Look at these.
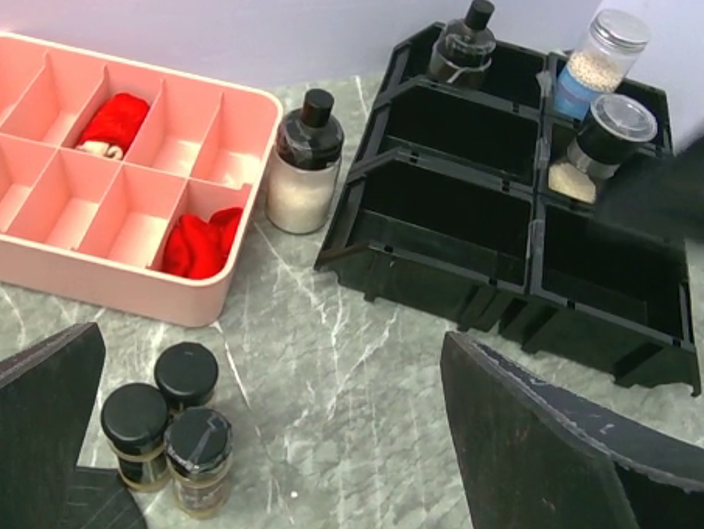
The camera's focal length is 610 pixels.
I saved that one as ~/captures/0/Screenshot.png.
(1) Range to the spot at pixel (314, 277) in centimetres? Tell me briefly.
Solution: About 57.0cm.
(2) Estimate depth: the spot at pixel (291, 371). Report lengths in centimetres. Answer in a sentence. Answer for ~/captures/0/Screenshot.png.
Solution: The spot at pixel (291, 371) sits about 50.9cm away.
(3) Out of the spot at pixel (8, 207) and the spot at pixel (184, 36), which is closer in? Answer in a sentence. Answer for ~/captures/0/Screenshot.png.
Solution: The spot at pixel (8, 207) sits closer.
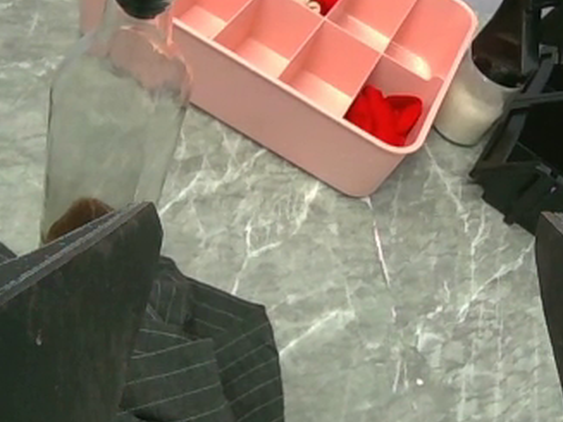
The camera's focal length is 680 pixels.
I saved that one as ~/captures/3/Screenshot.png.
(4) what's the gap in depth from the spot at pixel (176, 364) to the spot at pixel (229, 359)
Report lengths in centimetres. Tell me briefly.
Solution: By about 10.0cm.
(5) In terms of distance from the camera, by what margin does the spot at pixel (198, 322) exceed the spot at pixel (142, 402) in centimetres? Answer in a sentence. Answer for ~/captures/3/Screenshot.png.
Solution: It's 13.1cm farther away.
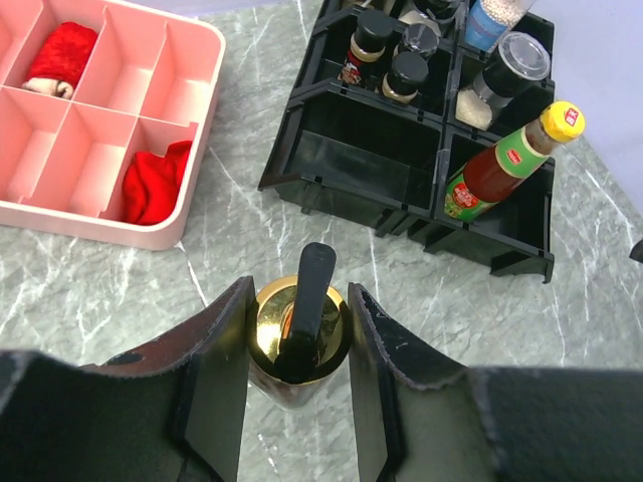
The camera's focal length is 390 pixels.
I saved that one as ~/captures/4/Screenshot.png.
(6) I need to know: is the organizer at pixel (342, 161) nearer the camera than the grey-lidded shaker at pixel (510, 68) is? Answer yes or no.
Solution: No.
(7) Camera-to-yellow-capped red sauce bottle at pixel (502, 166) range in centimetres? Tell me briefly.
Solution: Roughly 35.7cm.
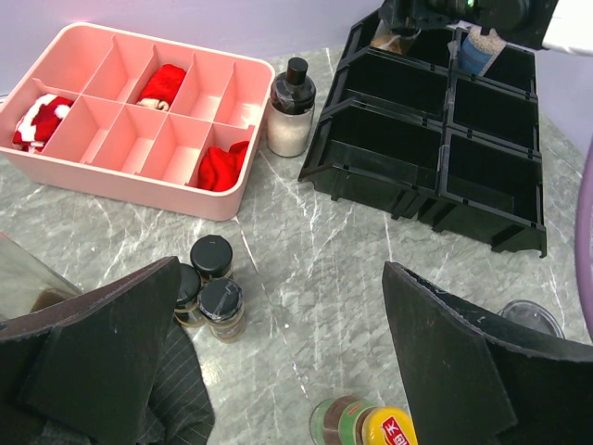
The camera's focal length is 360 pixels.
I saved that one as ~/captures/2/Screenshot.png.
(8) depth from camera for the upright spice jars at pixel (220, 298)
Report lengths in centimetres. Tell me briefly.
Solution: 33.0cm from the camera.
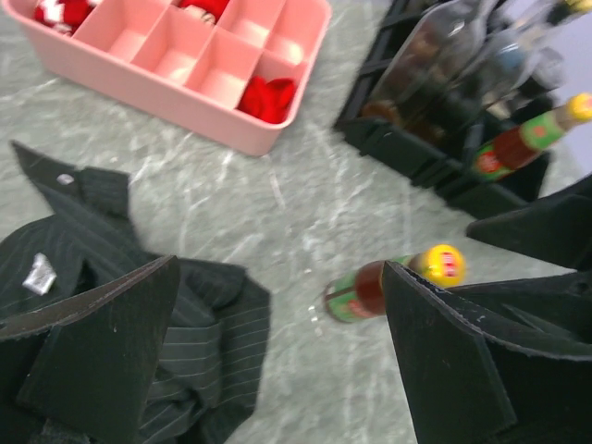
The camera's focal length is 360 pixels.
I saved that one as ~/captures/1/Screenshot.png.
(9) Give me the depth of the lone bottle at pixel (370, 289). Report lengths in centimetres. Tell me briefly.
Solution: Roughly 33.2cm from the viewpoint.
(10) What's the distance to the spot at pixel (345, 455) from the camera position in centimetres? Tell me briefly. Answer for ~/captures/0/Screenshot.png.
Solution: Looks like 47.6cm.
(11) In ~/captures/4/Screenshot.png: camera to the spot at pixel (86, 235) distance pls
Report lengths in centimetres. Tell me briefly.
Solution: Depth: 36.3cm.
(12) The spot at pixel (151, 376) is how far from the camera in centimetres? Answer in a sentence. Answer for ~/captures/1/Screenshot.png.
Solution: I'd say 12.3cm.
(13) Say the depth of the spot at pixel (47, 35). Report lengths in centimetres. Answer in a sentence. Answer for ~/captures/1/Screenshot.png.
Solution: That's 35.2cm.
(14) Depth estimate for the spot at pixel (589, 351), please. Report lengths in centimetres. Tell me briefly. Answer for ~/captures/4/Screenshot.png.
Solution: About 46.9cm.
